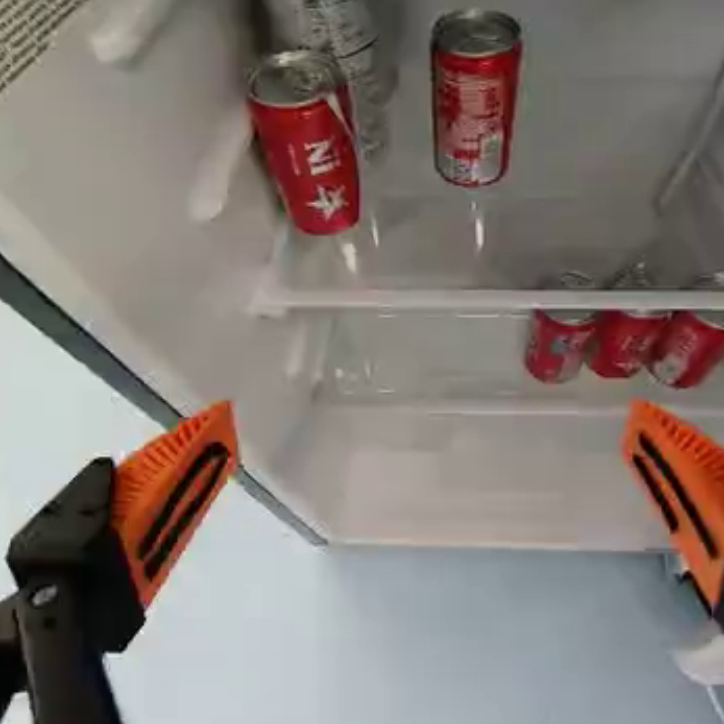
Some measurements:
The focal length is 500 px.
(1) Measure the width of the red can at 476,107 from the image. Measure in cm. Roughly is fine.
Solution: 5cm
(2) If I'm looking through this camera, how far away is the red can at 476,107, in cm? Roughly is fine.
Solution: 31cm
